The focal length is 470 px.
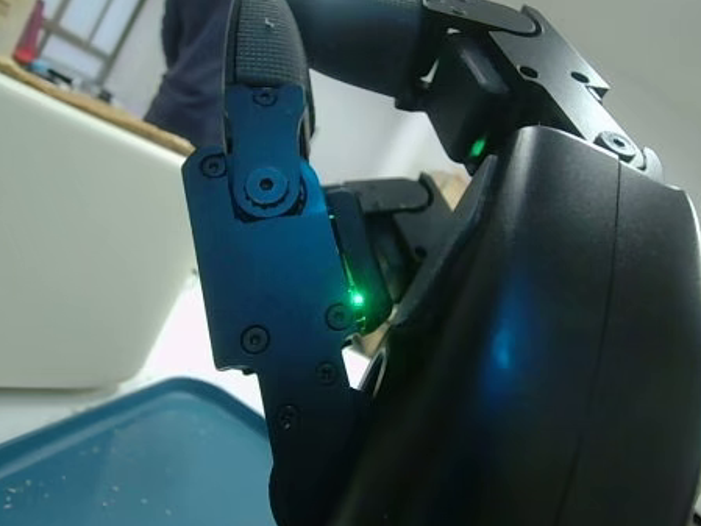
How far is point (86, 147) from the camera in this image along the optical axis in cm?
26.4

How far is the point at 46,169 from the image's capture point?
0.256 m

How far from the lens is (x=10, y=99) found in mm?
229

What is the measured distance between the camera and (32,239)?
0.269 m

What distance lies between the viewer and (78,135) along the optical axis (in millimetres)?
258

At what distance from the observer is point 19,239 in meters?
0.265
